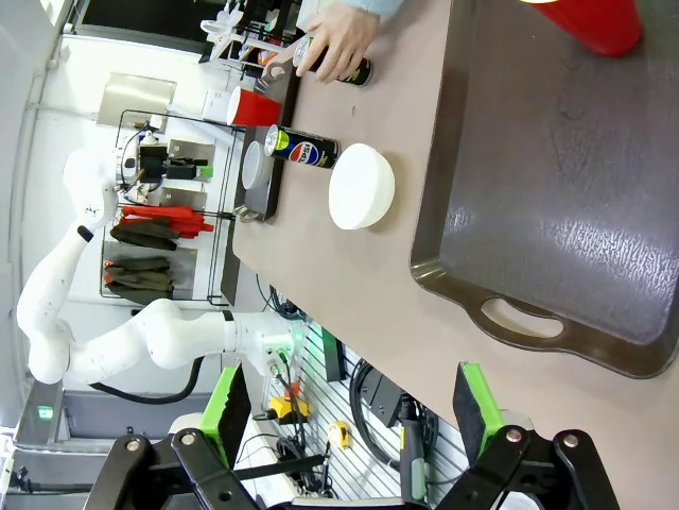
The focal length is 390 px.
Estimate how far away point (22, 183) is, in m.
3.138
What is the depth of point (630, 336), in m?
0.226
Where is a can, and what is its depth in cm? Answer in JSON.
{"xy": [289, 143], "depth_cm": 56.6}
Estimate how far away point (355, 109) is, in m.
0.582
